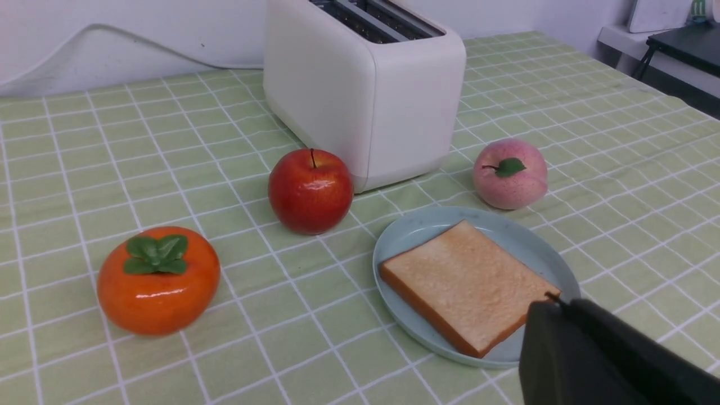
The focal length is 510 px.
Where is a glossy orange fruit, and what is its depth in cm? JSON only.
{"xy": [158, 279], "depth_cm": 35.0}
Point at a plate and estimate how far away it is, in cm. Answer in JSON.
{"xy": [426, 223], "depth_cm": 51.0}
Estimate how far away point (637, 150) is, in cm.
73.0
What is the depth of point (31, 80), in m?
0.635
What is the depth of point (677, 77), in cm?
118.4
